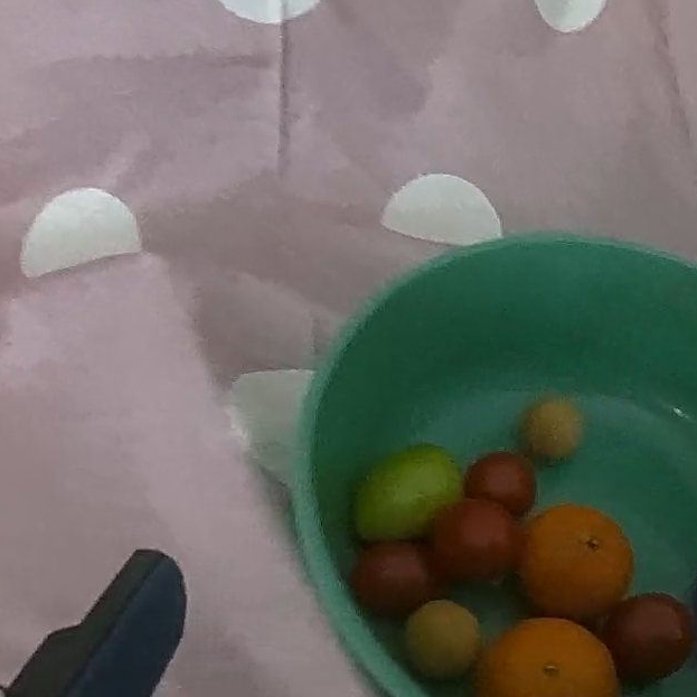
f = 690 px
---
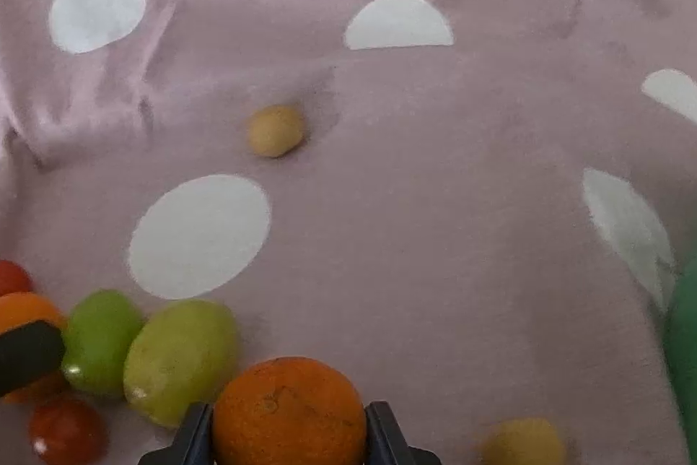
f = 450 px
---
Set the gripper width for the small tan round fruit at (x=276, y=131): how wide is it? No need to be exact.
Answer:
1 inch
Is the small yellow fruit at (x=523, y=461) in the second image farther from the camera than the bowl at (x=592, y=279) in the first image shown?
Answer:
no
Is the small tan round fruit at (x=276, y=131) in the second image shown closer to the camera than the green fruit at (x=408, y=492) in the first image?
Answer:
yes
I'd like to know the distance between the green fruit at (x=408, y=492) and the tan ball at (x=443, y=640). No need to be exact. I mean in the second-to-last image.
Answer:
2 inches
